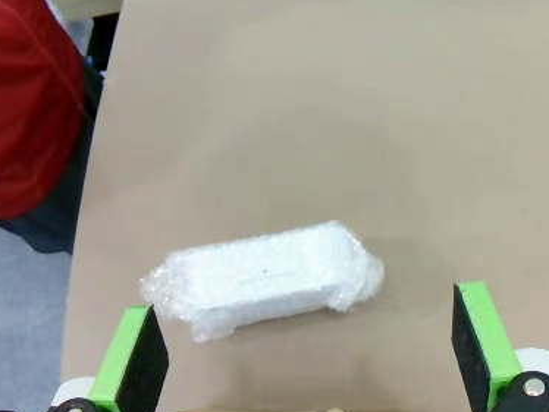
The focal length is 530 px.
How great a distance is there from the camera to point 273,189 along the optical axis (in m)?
0.52

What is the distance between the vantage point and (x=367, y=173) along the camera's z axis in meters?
0.51

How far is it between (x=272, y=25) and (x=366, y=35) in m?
0.11

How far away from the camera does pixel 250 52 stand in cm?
57.5

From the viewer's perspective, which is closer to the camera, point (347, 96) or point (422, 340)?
point (422, 340)

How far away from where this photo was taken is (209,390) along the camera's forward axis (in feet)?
1.54

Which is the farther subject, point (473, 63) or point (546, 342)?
point (473, 63)

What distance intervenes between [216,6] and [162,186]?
0.23 m

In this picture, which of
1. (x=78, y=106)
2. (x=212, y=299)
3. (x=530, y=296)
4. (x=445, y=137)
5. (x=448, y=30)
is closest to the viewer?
(x=212, y=299)

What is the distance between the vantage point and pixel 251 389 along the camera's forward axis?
0.46m

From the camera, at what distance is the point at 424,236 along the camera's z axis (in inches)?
18.88

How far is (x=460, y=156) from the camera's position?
49.7 cm

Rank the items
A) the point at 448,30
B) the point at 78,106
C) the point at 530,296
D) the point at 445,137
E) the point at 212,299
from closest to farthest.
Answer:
the point at 212,299 < the point at 530,296 < the point at 445,137 < the point at 448,30 < the point at 78,106

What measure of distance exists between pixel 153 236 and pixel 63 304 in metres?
1.15

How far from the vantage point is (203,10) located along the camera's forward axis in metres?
0.60

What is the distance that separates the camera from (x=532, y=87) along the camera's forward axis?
1.661ft

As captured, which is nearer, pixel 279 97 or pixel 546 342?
pixel 546 342

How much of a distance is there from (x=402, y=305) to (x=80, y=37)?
1647 millimetres

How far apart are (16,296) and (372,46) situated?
4.715 ft

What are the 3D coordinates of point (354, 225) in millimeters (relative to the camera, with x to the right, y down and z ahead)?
(75, 18, 495)

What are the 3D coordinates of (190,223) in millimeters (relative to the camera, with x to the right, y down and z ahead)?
(-83, 18, 522)

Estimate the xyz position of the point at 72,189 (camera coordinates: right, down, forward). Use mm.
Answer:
(-320, -21, 807)

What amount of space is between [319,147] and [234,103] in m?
0.11
